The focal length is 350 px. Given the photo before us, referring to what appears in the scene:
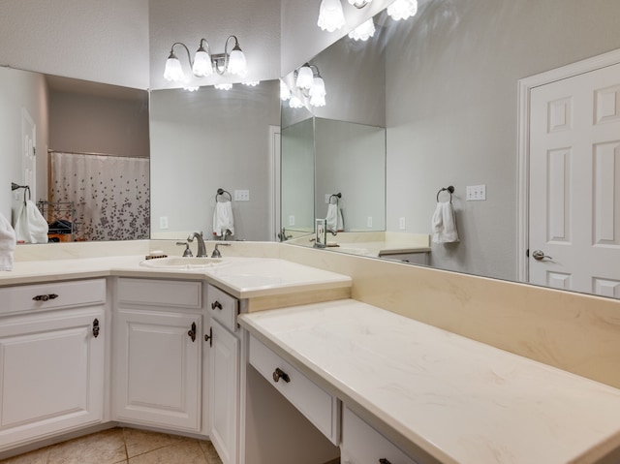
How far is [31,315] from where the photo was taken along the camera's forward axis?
1596 mm

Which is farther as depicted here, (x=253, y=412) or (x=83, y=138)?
(x=83, y=138)

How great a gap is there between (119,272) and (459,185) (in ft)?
5.12

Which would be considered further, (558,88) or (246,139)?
(246,139)

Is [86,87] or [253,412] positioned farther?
[86,87]

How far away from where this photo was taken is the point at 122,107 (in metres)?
2.31

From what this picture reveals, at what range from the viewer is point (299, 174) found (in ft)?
7.15

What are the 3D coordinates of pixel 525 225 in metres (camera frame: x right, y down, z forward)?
(0.55, -0.02, 0.91)

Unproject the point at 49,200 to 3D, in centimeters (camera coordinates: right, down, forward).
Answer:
(-155, -19, 212)

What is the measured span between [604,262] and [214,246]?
1991 mm

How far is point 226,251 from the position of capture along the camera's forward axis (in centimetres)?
231

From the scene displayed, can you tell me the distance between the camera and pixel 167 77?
2340mm

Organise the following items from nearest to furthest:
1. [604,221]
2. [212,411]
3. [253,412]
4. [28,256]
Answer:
[604,221] < [253,412] < [212,411] < [28,256]

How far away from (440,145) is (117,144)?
204 centimetres

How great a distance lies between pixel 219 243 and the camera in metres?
2.31

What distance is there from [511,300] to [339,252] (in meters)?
0.84

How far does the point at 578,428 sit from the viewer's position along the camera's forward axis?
574 millimetres

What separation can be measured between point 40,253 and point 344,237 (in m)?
1.77

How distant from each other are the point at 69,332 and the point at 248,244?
104 cm

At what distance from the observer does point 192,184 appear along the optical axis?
238cm

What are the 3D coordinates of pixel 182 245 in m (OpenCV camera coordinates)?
(-0.83, 0.09, 2.31)

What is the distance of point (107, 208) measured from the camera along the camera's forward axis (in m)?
2.27

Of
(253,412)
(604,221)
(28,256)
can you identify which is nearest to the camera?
(604,221)
